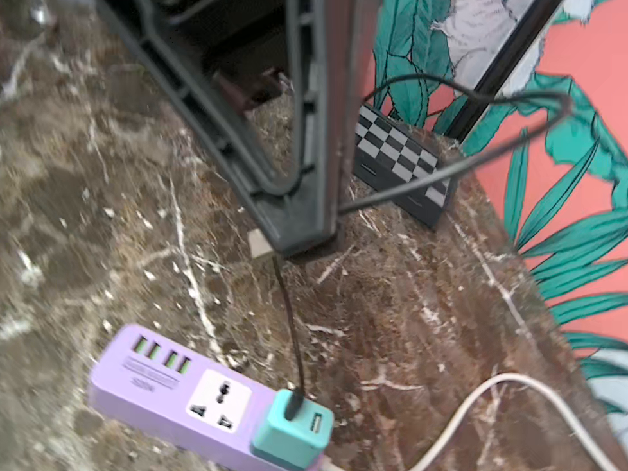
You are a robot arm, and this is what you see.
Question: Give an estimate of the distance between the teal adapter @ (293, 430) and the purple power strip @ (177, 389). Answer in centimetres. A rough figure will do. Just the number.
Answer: 9

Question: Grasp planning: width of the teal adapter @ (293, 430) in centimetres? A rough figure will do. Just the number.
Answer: 4

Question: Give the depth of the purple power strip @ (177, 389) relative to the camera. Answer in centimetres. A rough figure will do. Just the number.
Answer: 28

